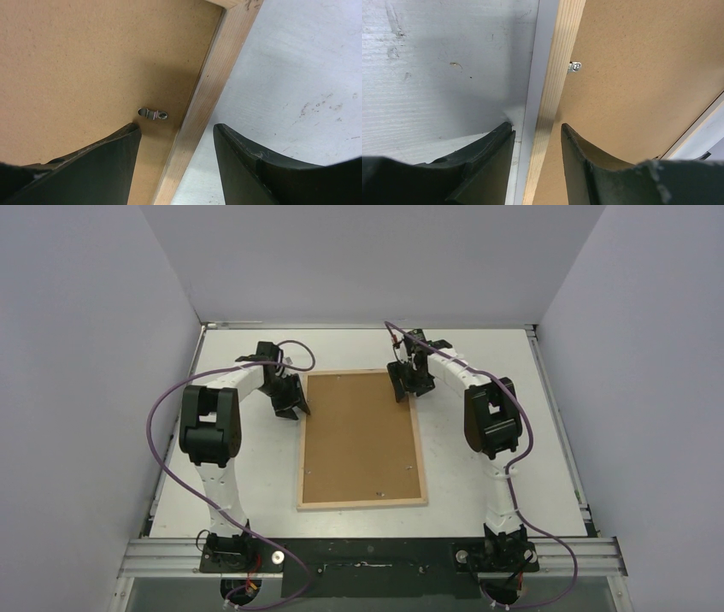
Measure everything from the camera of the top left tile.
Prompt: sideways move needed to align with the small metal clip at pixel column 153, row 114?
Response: 2 cm to the left or so.

